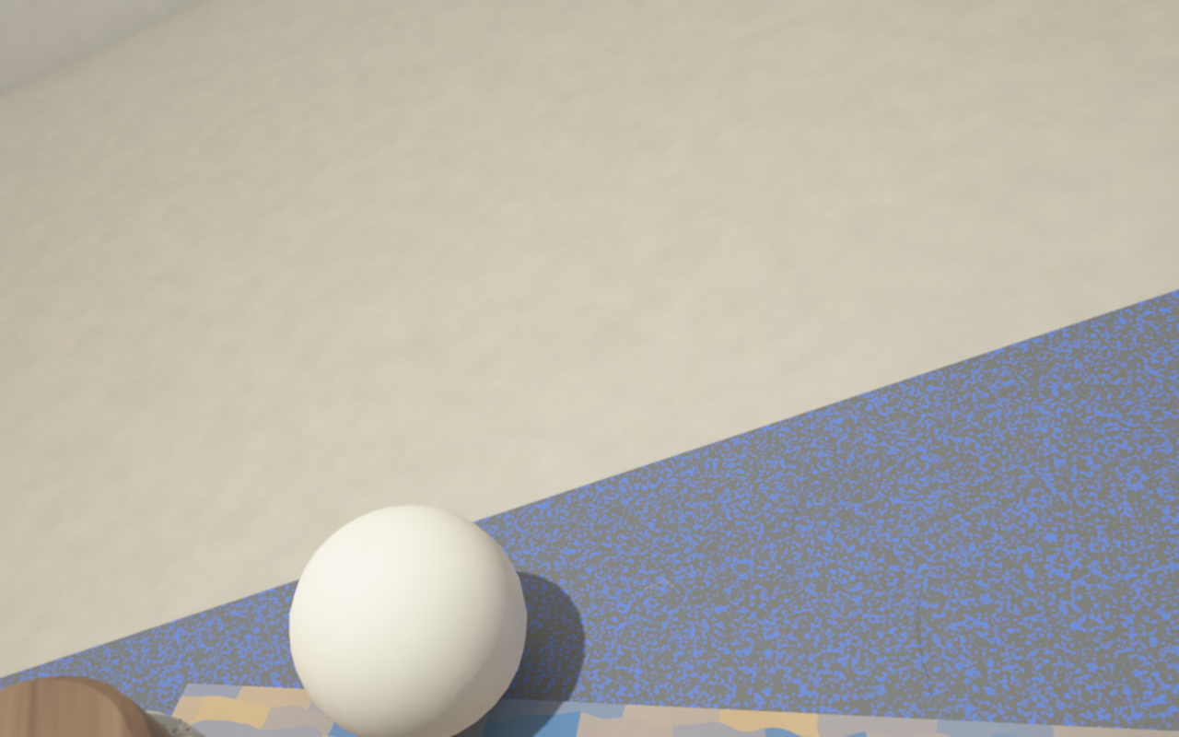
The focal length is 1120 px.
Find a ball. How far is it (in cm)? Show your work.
Pixel: (407, 624)
Endpoints: (289, 620), (526, 620)
Size in pixels = 526 - 289 = 237 px
Actual size ~ 6.4 cm
Depth = focal length * actual size / size in pixels = 1120 * 6.4 / 237 = 30.2 cm
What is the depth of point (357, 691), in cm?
29.1
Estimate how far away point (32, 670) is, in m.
0.414
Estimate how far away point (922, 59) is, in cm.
173.7
